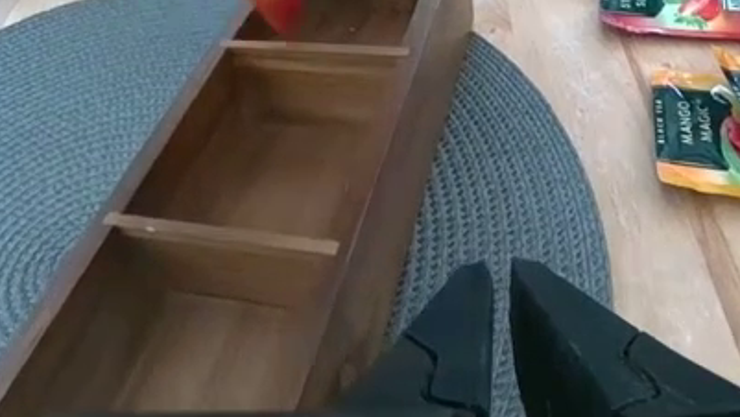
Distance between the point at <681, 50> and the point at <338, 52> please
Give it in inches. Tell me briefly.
Roughly 5.8 inches in a straight line.
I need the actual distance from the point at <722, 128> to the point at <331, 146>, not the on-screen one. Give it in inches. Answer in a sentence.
It comes to 5.7 inches.
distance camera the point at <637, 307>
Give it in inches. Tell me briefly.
Approximately 6.9 inches.
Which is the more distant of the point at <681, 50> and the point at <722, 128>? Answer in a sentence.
The point at <681, 50> sits farther back.
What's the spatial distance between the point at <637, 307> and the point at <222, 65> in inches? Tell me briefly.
Somewhere around 6.4 inches.
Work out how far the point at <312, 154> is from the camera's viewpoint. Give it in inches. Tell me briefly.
Roughly 9.1 inches.
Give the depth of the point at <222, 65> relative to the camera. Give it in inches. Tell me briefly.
Roughly 8.6 inches from the viewpoint.
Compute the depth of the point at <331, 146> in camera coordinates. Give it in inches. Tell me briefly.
Approximately 9.1 inches.
